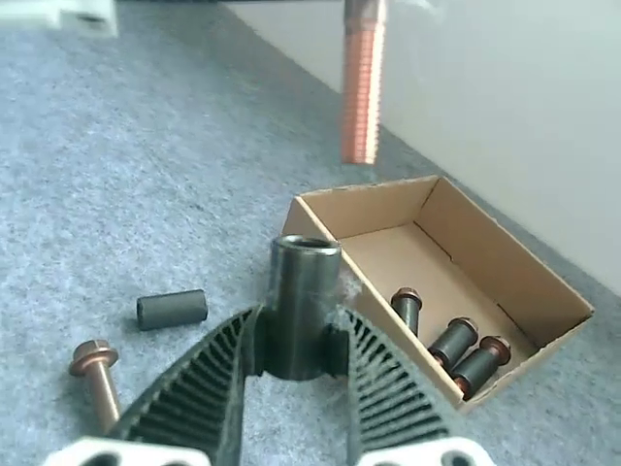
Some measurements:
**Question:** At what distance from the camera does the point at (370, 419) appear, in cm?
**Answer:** ~8.3 centimeters

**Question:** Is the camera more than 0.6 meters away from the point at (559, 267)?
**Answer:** no

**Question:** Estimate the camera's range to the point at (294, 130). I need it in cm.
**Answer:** ~45.9 centimeters

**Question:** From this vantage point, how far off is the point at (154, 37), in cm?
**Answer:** ~52.4 centimeters

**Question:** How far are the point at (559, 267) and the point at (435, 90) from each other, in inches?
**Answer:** ~8.9 inches

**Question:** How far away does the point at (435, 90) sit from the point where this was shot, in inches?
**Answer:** ~19.2 inches

